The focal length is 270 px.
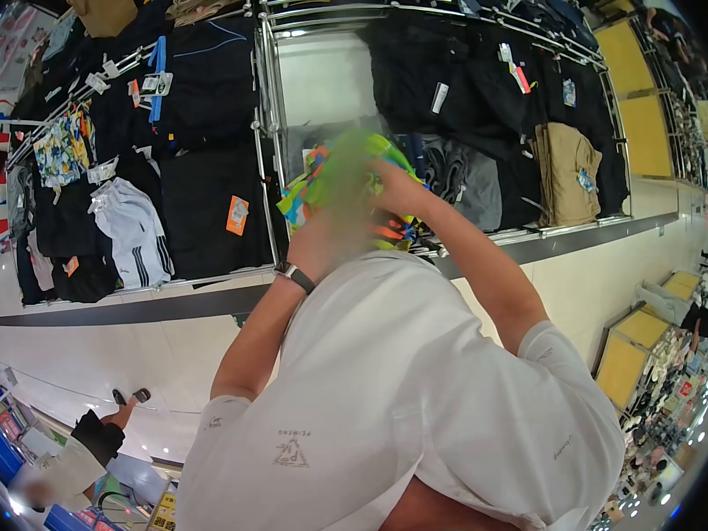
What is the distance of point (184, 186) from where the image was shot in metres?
0.613

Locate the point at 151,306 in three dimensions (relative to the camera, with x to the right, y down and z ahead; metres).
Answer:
(-1.444, 0.304, 1.543)

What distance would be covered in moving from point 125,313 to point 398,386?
2.296 meters

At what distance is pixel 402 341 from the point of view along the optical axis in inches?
10.46

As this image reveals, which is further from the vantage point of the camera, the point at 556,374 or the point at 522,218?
the point at 522,218

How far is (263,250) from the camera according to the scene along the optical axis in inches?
25.64

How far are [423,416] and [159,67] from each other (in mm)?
792

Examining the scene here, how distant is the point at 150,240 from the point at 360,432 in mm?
746

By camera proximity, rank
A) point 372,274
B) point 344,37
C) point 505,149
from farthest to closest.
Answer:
1. point 344,37
2. point 505,149
3. point 372,274

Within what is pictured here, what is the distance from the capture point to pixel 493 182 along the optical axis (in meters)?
0.689

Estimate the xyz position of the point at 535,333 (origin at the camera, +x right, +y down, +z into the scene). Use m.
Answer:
(0.228, 0.085, 0.279)

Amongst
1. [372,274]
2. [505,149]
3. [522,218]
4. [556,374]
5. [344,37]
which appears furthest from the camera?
[522,218]

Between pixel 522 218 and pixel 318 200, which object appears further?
pixel 522 218

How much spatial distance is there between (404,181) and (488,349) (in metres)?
0.308

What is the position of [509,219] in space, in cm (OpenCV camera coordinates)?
(54.7, -15.5, 83.5)

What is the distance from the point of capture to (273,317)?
395 mm

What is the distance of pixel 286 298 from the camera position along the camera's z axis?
0.408m

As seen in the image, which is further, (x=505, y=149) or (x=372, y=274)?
(x=505, y=149)

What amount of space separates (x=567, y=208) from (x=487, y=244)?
2.096 ft

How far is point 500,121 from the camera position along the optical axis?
1.852 ft

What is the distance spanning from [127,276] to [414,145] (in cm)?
92.1

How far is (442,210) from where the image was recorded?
0.422 m

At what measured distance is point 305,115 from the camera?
69.2 cm
